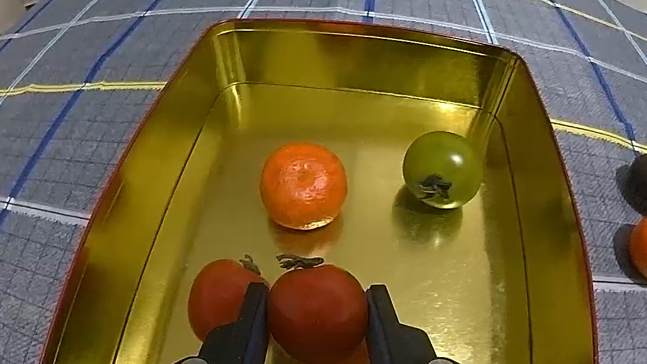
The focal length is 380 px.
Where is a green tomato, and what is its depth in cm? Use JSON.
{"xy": [440, 161], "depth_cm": 15.7}
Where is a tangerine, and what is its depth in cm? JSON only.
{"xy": [305, 184], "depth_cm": 15.6}
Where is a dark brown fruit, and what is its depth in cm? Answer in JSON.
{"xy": [645, 178], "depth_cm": 16.5}
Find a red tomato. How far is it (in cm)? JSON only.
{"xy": [318, 314], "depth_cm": 9.8}
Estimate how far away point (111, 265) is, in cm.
13.5
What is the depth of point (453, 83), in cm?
20.8
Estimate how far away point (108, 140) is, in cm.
21.5
